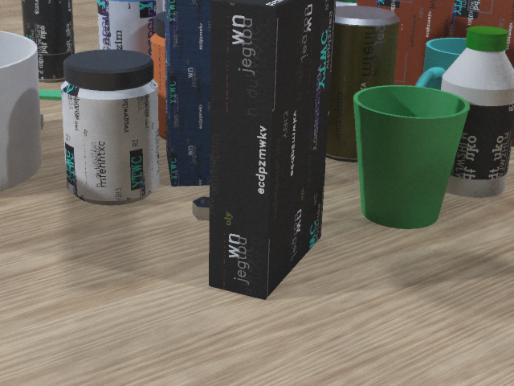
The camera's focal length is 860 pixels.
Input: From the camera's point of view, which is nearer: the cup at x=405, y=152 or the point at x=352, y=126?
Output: Closer: the cup at x=405, y=152
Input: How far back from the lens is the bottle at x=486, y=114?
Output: Somewhere near 64.7 cm.
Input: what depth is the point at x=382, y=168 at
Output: Approximately 59.9 cm.
